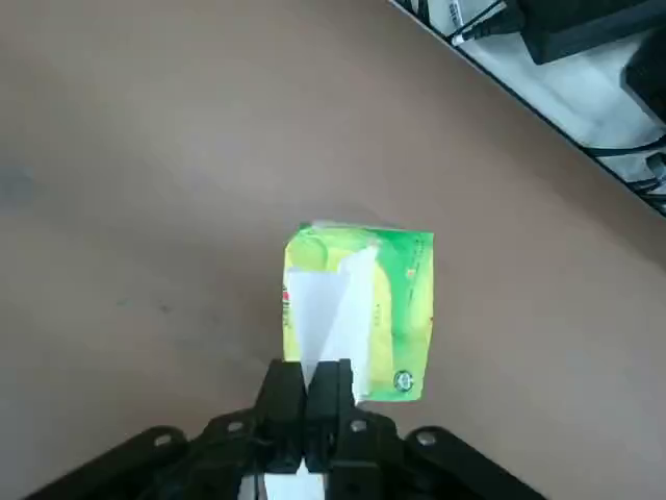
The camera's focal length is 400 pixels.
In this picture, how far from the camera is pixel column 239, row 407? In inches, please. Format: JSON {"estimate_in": 13.3}
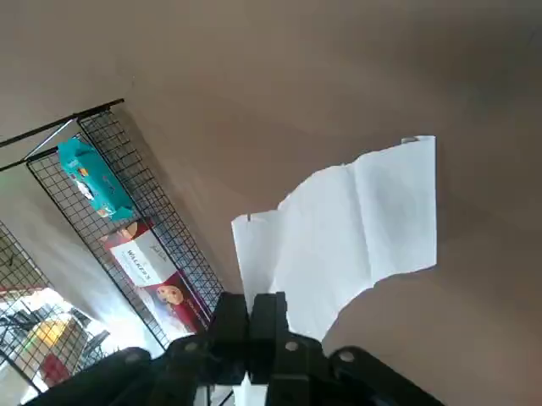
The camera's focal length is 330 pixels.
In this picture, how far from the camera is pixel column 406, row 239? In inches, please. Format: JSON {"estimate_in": 10.4}
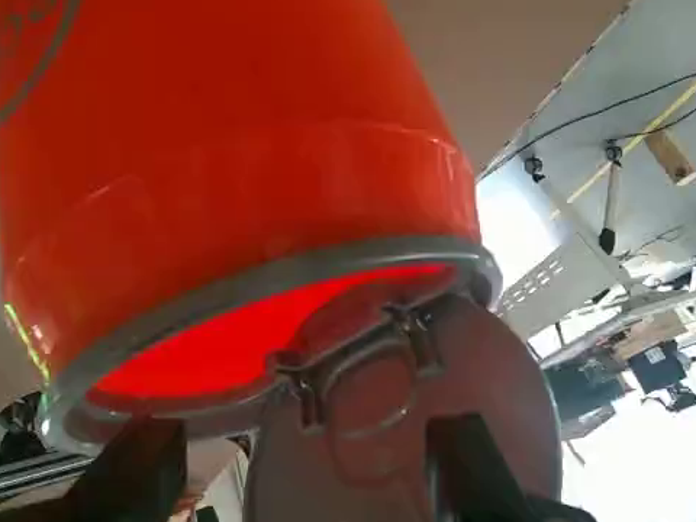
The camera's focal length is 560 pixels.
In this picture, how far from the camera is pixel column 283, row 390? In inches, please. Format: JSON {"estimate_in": 10.2}
